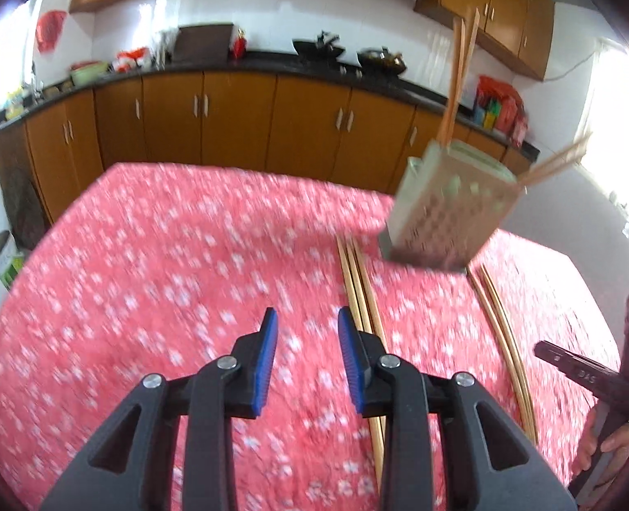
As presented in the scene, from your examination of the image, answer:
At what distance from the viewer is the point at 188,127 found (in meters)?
1.095

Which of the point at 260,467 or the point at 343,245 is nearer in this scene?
the point at 260,467

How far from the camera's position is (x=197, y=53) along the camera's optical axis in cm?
112.6

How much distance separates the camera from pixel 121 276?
0.599 feet

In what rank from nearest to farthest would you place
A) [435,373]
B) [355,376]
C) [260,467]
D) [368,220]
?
[355,376] < [260,467] < [435,373] < [368,220]

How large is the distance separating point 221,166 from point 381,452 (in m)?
1.442

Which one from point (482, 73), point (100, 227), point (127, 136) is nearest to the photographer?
point (100, 227)

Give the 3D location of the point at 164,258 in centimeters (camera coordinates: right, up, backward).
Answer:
(-14.3, -0.4, -21.1)

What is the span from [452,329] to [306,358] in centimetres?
15.2

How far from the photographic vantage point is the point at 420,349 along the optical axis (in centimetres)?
20.0

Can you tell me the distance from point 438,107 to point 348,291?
4.534 feet

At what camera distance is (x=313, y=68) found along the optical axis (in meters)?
1.061

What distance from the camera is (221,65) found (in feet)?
2.956

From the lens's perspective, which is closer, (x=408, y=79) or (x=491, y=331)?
(x=491, y=331)

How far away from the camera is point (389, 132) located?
121.5 cm

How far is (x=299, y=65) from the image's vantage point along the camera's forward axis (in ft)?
3.693

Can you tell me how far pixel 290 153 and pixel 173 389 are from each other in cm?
135.9

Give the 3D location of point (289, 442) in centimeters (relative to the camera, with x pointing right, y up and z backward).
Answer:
(-1.5, -12.0, -12.9)

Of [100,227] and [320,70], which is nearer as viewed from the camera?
[100,227]

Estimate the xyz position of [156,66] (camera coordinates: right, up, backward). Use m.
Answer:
(-1.009, 1.220, -1.023)

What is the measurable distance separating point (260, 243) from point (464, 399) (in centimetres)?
22.9

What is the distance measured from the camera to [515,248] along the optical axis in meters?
0.397

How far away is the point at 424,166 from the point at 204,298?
22.5cm
